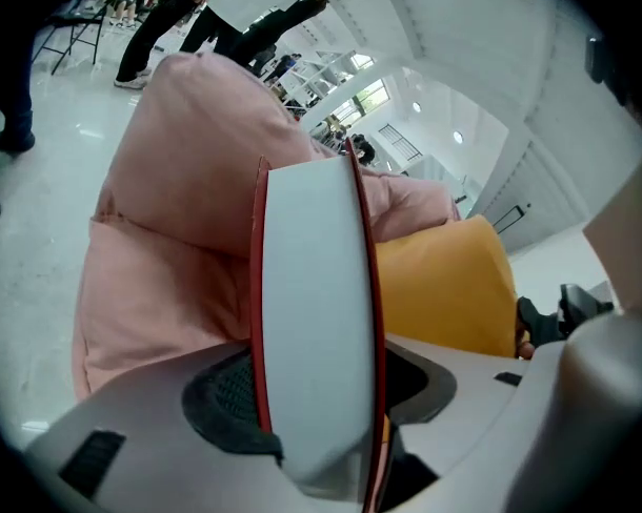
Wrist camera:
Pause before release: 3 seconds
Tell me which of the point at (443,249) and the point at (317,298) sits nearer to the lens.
The point at (317,298)
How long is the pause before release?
3 seconds
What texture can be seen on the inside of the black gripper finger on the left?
A mesh or grid-like texture
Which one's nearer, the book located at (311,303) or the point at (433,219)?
The book located at (311,303)
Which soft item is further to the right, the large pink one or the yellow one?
The yellow one
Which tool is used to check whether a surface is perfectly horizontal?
A spirit level
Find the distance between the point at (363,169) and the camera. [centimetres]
26.8 cm
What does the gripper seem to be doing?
Gripping a book to move it
